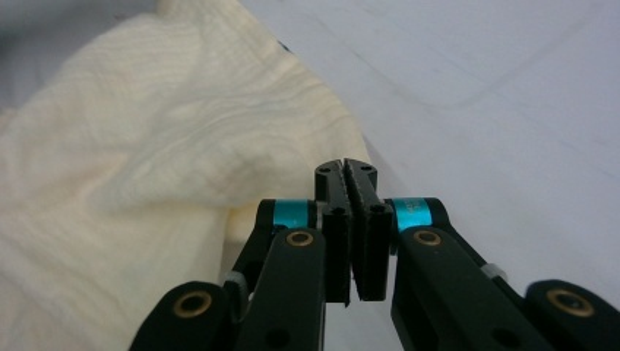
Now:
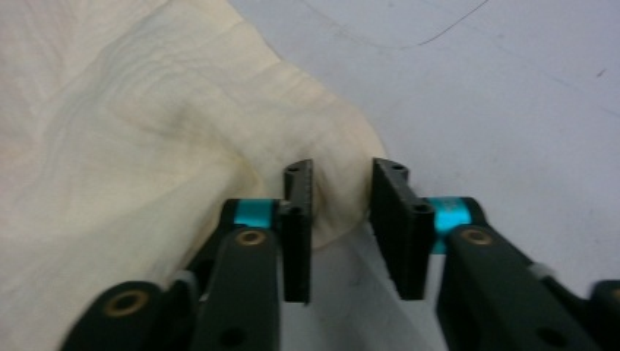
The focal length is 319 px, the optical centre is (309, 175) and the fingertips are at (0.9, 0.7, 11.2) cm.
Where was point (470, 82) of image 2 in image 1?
[494, 140]
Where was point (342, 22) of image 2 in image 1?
[397, 82]
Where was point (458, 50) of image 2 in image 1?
[487, 113]
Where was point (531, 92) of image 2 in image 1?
[542, 153]
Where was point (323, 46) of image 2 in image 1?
[381, 100]
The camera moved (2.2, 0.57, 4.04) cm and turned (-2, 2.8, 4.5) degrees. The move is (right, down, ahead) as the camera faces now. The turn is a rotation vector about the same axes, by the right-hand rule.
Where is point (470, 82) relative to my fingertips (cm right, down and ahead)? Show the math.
Match in image 1: (494, 140)
Lens distortion: small
With the camera's turn undone = (494, 140) rotated by (2, -2.8, -4.5) degrees = (471, 116)
Parallax in y = 116 - 82 = 34 px
Pixels from centre = 116 - 175 = -59 px
Depth = (focal length * move down - pixels from centre * move ahead) / parallax = (319 * 0.57 - (-59) * 4.04) / 34 = (181.83 - (-238.36)) / 34 = 420.19 / 34 = 12.4 cm
Right of the camera = (x - centre x) * depth / focal length = (470 - 309) * 12.4 / 319 = 6.3 cm
Down from the camera = (y - centre y) * depth / focal length = (82 - 175) * 12.4 / 319 = -3.6 cm
From the fingertips = (right, down, depth) - fingertips = (6.3, -3.6, 12.4) - (0.9, 0.7, 11.2) = (5.4, -4.3, 1.2) cm
Would closing now pinch that exact spot? no
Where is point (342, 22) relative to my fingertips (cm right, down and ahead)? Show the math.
Match in image 1: (397, 82)
Lens distortion: small
With the camera's turn undone = (397, 82) rotated by (2, -2.8, -4.5) degrees = (373, 65)
Parallax in y = 65 - 22 = 43 px
Pixels from centre = 65 - 175 = -110 px
Depth = (focal length * move down - pixels from centre * move ahead) / parallax = (319 * 0.57 - (-110) * 4.04) / 43 = (181.83 - (-444.4)) / 43 = 626.23 / 43 = 14.6 cm
Right of the camera = (x - centre x) * depth / focal length = (342 - 309) * 14.6 / 319 = 1.5 cm
Down from the camera = (y - centre y) * depth / focal length = (22 - 175) * 14.6 / 319 = -7.0 cm
From the fingertips = (right, down, depth) - fingertips = (1.5, -7.0, 14.6) - (0.9, 0.7, 11.2) = (0.6, -7.7, 3.4) cm
Would closing now pinch that exact spot? no
